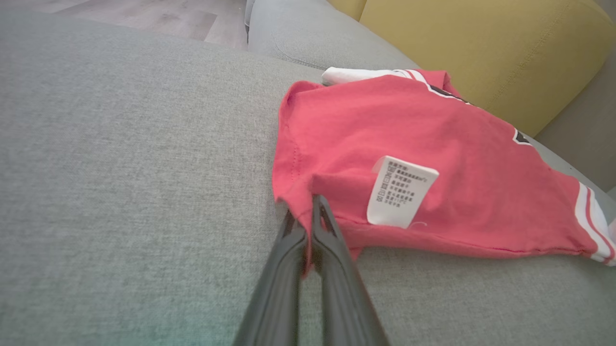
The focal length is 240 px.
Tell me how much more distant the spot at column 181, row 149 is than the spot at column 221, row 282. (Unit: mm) I'd say 40 millimeters.
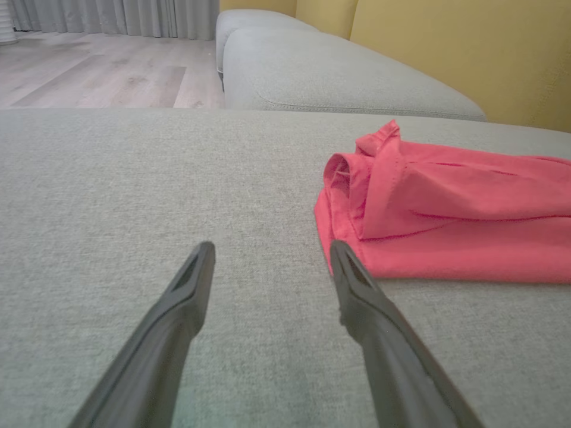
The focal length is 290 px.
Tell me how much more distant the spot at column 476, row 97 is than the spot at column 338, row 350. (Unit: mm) I'd say 630 millimeters.
